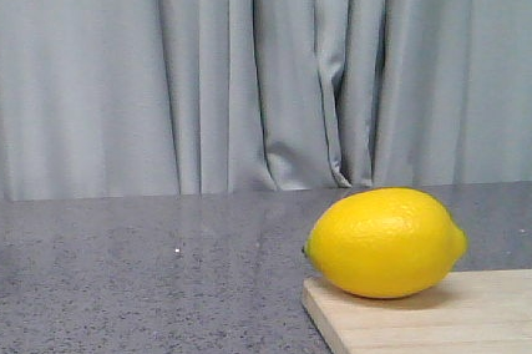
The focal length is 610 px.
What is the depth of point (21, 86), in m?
0.689
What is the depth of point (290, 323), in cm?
38.8
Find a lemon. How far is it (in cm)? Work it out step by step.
Pixel: (385, 243)
Endpoints: (341, 288), (432, 197)
Span in pixels = √((432 - 341)² + (288 - 197)²) = 129 px
Actual span ≈ 7.4 cm
Depth = focal length · actual span / span in pixels = 610 · 7.4 / 129 = 35.0 cm
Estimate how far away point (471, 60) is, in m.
0.735
